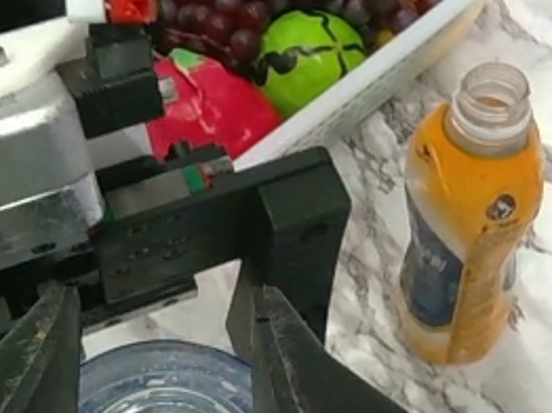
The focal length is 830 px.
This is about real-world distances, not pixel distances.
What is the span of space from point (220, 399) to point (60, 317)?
0.04 metres

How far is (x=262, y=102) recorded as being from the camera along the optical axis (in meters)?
0.52

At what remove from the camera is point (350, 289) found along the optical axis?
1.744ft

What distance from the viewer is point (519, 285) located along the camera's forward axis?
0.52 m

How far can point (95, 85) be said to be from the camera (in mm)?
133

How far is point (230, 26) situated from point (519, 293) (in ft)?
0.82

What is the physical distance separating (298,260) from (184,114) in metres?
0.31

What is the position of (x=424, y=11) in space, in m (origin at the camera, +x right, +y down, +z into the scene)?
(0.094, -0.125, 0.539)

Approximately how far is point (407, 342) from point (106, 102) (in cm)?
38.6

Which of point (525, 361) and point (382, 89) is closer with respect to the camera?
point (525, 361)

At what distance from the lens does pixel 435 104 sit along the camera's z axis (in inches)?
23.74

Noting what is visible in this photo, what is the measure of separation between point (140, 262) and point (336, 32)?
0.36 meters

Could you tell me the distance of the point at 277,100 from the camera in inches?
21.18

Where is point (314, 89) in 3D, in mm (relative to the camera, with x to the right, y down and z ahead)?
(24, -74, 530)

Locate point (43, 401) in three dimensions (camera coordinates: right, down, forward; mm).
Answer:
(-30, 25, 106)

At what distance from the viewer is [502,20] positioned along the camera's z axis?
638 millimetres

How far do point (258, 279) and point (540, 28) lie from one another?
48.5cm

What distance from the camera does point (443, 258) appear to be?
395 millimetres

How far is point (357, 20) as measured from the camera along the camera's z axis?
1.806 feet
